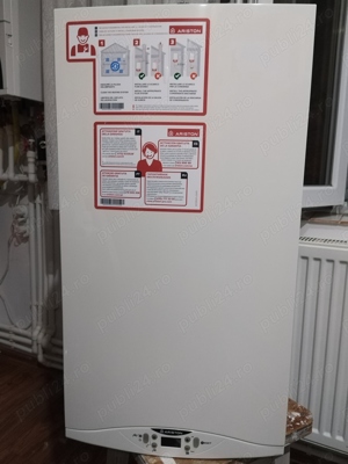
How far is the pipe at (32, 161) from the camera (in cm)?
183.0
